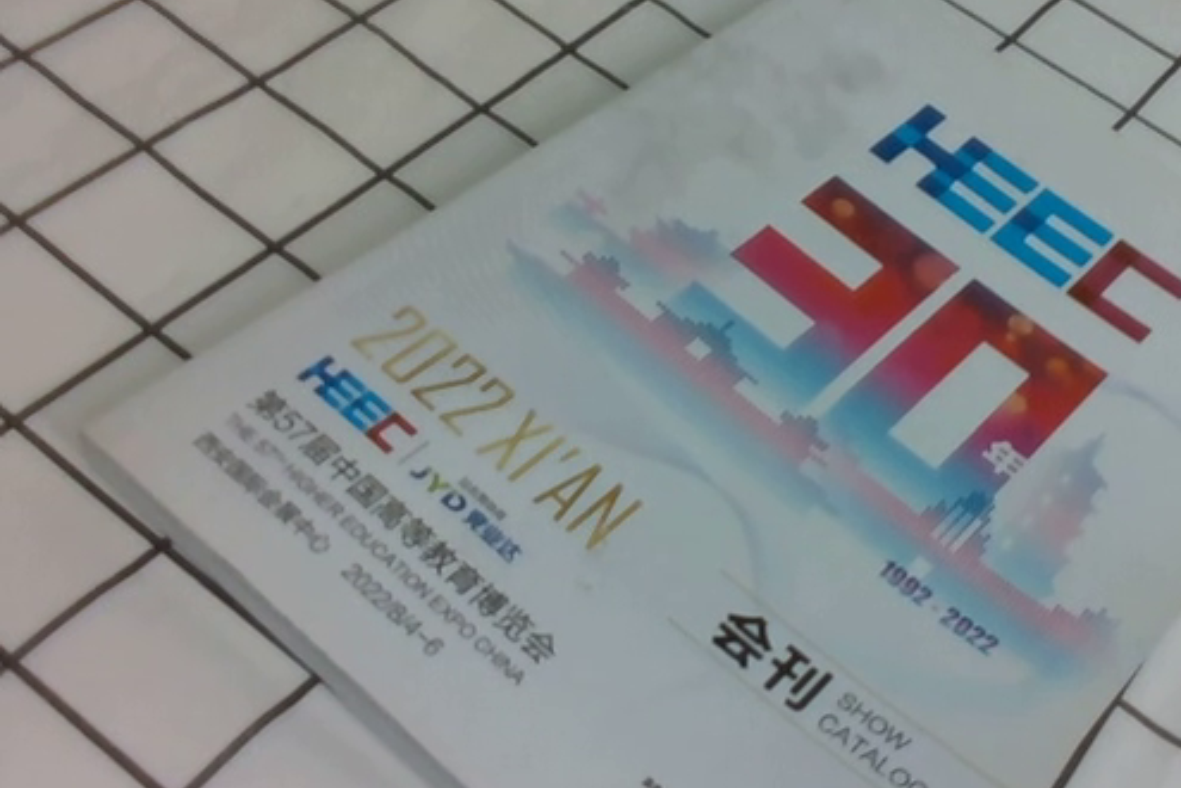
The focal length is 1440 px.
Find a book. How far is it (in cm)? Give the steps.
Location: (733, 490)
Edge pixels: (460, 195), (1103, 710)
Apparent size = √((1103 - 460)² + (710 - 195)²) = 824 px
True size ≈ 21.0 cm
Distance = focal length × true size / apparent size = 1440 × 21.0 / 824 = 36.7 cm
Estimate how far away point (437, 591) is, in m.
0.319
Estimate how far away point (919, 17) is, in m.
0.474
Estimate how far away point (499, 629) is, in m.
0.317
